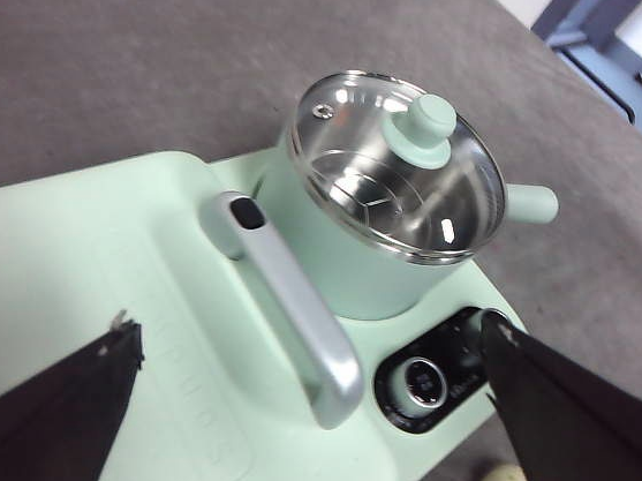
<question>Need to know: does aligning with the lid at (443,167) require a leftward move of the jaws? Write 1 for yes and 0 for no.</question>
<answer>0</answer>
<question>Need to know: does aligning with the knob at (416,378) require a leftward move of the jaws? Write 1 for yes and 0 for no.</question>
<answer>0</answer>
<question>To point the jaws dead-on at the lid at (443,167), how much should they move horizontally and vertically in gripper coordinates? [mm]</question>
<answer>88 mm to the right / 26 mm down</answer>
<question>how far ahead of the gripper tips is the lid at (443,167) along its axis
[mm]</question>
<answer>236 mm</answer>
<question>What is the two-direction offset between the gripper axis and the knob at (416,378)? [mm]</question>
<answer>65 mm to the right / 144 mm down</answer>
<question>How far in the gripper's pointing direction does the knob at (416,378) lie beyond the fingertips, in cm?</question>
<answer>16.6 cm</answer>
